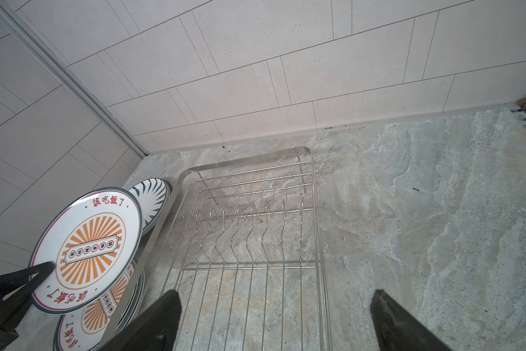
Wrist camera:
Does the TCP fall short of the top plate at 90,240 after 30 centimetres along its heading? (Y/N) Answer: N.
Which side of the fingers is the top plate at 90,240 on, and how far over? A rough figure will do. Answer: Left 30 centimetres.
How far off are the gripper fingertips from the dish rack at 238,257? A rough figure will do. Answer: Approximately 34 centimetres.
